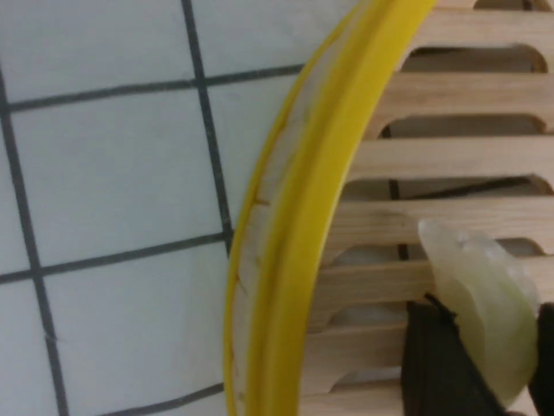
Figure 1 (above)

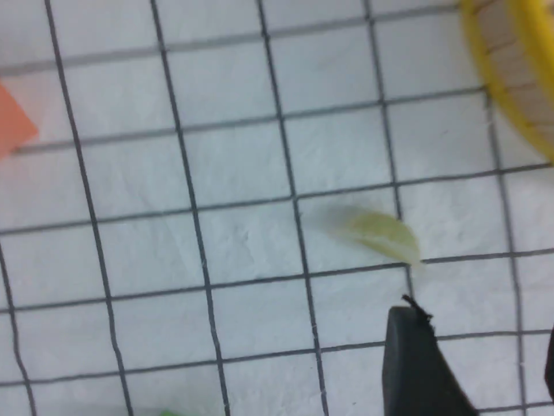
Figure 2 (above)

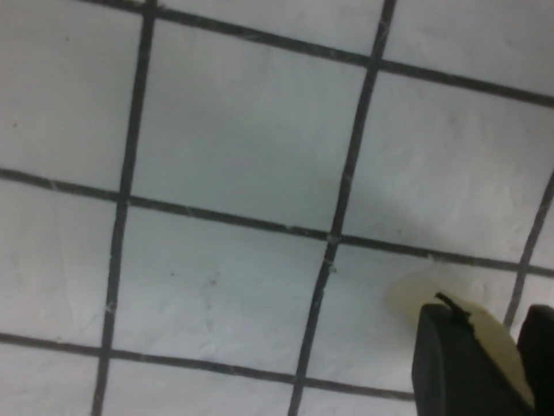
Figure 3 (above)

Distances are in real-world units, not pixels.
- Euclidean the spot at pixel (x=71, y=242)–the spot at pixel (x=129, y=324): 24 mm
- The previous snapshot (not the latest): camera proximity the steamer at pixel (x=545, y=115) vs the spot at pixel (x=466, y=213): the steamer at pixel (x=545, y=115)
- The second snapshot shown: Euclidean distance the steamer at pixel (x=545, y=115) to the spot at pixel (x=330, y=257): 113 mm
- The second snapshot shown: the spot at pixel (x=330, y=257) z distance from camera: 257 mm
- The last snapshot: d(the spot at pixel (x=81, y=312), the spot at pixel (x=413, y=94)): 91 mm
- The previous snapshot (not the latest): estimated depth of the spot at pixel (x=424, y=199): 255 mm
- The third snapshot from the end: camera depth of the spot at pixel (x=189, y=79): 142 mm
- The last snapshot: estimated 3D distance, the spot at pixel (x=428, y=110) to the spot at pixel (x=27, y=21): 86 mm
